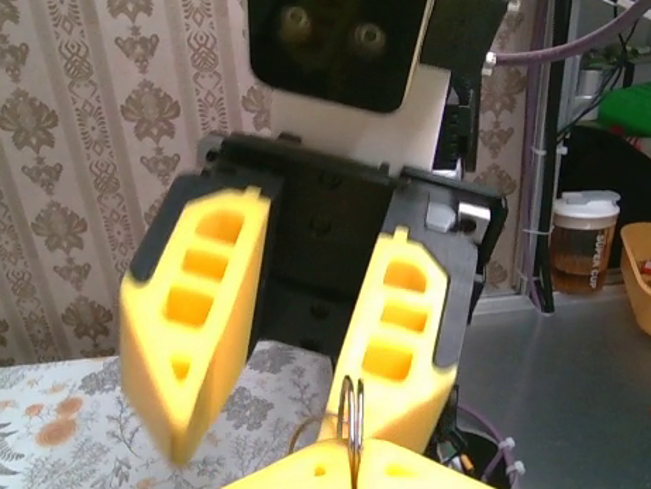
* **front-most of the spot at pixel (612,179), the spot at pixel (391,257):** the spot at pixel (391,257)
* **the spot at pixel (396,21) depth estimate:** 5 in
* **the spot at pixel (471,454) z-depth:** 21 in
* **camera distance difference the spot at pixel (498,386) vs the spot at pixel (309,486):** 21 in
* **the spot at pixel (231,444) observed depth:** 22 in
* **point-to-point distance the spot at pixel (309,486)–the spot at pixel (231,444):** 21 in
